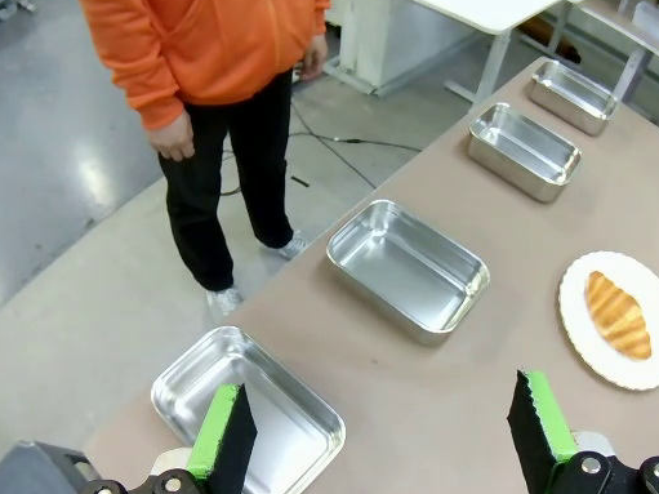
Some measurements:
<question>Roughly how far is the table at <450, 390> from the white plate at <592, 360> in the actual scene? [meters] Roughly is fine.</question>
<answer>0.20 m</answer>
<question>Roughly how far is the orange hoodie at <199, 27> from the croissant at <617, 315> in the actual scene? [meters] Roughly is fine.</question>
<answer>0.78 m</answer>
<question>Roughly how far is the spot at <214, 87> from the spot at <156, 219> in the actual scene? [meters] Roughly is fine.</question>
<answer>1.12 m</answer>
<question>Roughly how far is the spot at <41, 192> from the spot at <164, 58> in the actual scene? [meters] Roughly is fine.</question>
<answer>1.53 m</answer>
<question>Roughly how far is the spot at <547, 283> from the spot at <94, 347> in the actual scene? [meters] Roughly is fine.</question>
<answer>1.45 m</answer>
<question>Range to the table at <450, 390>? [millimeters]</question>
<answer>516 mm</answer>
